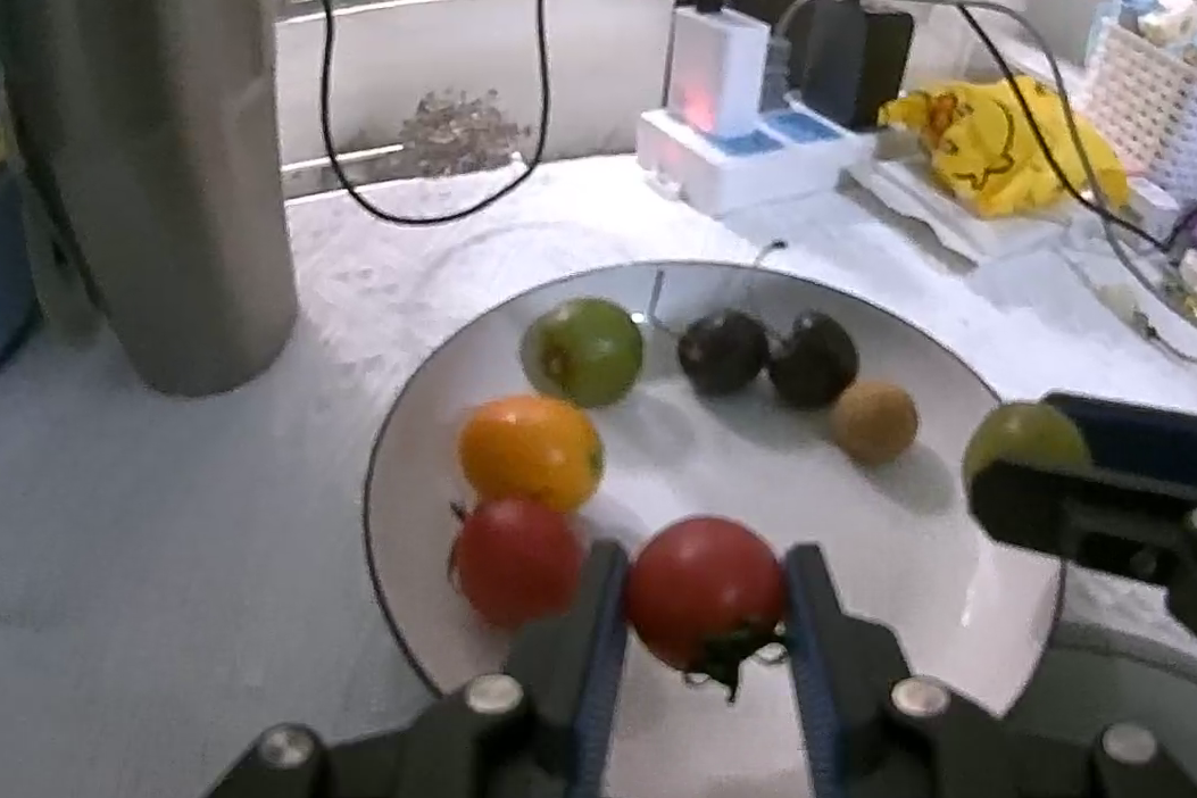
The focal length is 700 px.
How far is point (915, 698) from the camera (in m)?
0.08
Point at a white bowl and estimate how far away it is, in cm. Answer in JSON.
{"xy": [967, 605], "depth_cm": 16.6}
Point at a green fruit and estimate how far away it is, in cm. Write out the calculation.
Position in the image: (582, 354)
Edges: (529, 330), (640, 370)
Span in pixels = √((640 − 529)² + (370 − 330)²) = 118 px
Real span ≈ 3.5 cm
Depth = focal length × real span ÷ span in pixels = 700 × 3.5 ÷ 118 = 20.8 cm
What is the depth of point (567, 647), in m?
0.09
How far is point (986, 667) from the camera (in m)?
0.14
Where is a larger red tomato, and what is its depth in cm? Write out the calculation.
Position in the image: (708, 590)
Edges: (660, 659), (751, 532)
Span in pixels = √((751 − 660)² + (659 − 532)²) = 156 px
Real span ≈ 2.6 cm
Depth = focal length × real span ÷ span in pixels = 700 × 2.6 ÷ 156 = 11.7 cm
